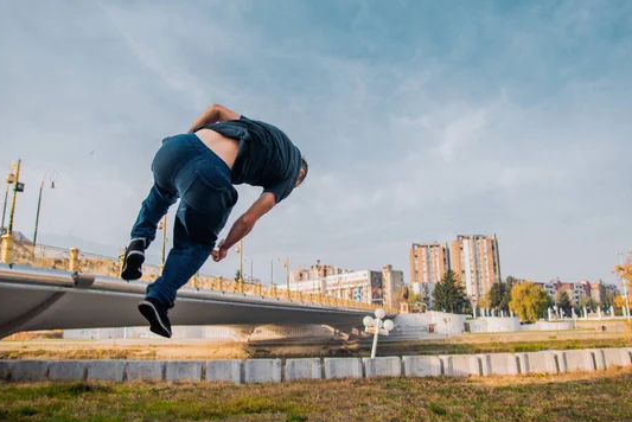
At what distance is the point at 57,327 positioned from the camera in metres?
32.2

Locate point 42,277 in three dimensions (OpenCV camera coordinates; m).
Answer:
(-12.12, 2.97, 21.64)

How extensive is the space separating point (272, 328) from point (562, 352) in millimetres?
59424

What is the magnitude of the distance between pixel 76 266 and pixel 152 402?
13.8 m

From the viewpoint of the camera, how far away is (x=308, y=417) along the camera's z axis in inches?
388

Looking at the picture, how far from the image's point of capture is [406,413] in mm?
10118

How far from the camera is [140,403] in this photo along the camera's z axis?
12.1 meters

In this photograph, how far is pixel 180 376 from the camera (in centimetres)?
1855

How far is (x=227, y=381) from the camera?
59.3 feet

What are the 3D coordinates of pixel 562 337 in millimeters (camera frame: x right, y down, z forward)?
(32435, 16610, 62964)

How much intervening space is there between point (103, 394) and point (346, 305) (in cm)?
5001

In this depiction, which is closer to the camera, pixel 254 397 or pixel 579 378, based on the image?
pixel 254 397

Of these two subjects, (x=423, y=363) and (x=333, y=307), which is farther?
(x=333, y=307)

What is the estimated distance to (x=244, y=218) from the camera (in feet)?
9.30

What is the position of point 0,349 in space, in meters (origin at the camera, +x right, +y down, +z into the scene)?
(-34.68, 15.20, 53.78)

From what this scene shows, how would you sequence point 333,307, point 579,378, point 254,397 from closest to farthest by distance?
1. point 254,397
2. point 579,378
3. point 333,307

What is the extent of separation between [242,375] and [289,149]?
55.7 ft

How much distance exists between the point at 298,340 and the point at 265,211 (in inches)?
3008

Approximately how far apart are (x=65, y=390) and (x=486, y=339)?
6436 cm

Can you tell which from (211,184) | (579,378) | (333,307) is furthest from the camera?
(333,307)

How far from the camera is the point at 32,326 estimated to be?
1116 inches

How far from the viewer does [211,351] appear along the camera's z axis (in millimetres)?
60538

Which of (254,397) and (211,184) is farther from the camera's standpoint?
(254,397)
